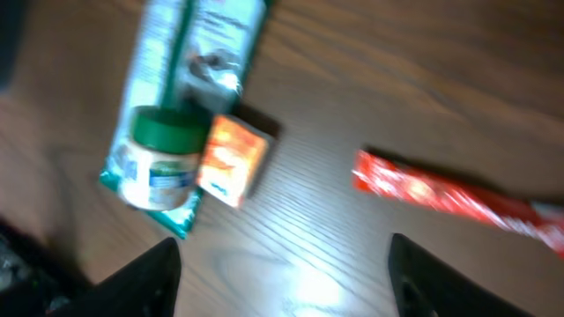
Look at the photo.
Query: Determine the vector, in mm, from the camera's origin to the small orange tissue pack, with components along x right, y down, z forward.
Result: (-37, -10, 257)
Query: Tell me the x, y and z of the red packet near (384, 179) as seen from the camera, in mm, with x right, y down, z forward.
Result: (84, 18, 229)
